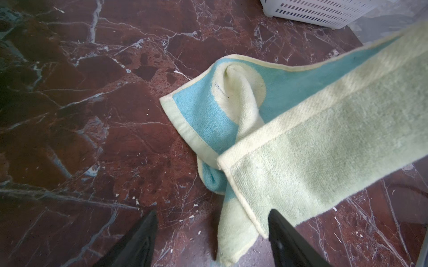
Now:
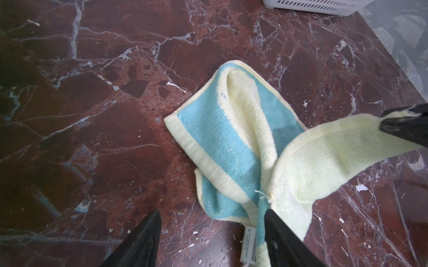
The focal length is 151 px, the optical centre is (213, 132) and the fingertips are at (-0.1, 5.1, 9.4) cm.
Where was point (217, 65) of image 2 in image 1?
[216, 59]
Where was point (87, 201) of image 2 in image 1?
[97, 166]
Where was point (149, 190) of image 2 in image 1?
[154, 162]
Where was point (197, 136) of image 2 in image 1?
[190, 119]
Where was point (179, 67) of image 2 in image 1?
[186, 58]
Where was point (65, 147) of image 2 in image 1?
[79, 117]
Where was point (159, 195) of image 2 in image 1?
[163, 168]
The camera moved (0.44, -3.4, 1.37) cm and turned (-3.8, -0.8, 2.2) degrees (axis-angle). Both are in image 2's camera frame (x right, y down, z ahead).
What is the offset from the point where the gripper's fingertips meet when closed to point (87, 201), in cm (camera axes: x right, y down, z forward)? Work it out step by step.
In image 1: (97, 166)
Lens distortion: small
Corrected for the turn = (97, 166) rotated by (3.8, 0.8, -2.2) degrees = (103, 160)
Disparity in y = 160 − 201 = -41 px
Pixels from centre = 160 − 132 = 28 px
Depth = (focal length × move down − pixels from centre × move ahead) ÷ disparity = (151 × (-3.4) − 28 × 1.37) ÷ (-41) = (-513.4 − 38.36) ÷ (-41) = -551.76 ÷ (-41) = 13.5 cm
Right of the camera ≈ -11.3 cm
Down from the camera ≈ 5.7 cm
From the fingertips = (right, down, depth) − fingertips = (-11.3, 5.7, 13.5) − (-0.1, 5.1, 9.4) = (-11.2, 0.6, 4.1) cm
Between the fingers? no
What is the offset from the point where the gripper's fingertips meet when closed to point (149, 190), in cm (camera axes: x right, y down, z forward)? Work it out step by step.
In image 1: (154, 162)
Lens distortion: small
Corrected for the turn = (154, 162) rotated by (3.8, 0.8, -2.2) degrees = (158, 154)
Disparity in y = 154 − 190 = -36 px
Pixels from centre = 154 − 132 = 22 px
Depth = (focal length × move down − pixels from centre × move ahead) ÷ disparity = (151 × (-3.4) − 22 × 1.37) ÷ (-36) = (-513.4 − 30.14) ÷ (-36) = -543.54 ÷ (-36) = 15.1 cm
Right of the camera ≈ -6.5 cm
Down from the camera ≈ 5.4 cm
From the fingertips = (right, down, depth) − fingertips = (-6.5, 5.4, 15.1) − (-0.1, 5.1, 9.4) = (-6.4, 0.3, 5.7) cm
Between the fingers? no
